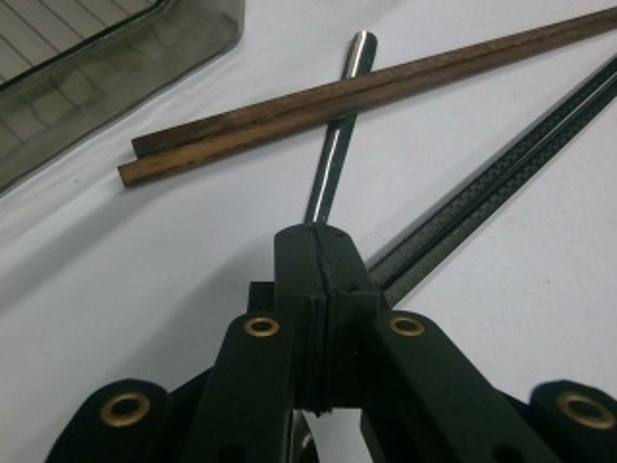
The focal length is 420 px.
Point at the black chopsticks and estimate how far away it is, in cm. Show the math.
Pixel: (527, 136)
Opposite edges: (517, 139), (541, 167)
Apparent size = √((541 − 517)² + (167 − 139)²) = 37 px
Actual size ≈ 1.3 cm
Depth = focal length × actual size ÷ apparent size = 420 × 1.3 ÷ 37 = 14.8 cm
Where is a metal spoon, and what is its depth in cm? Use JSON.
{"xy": [340, 124], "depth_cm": 14.9}
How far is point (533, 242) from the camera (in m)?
0.135
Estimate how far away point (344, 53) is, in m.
0.165
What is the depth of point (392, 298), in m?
0.116
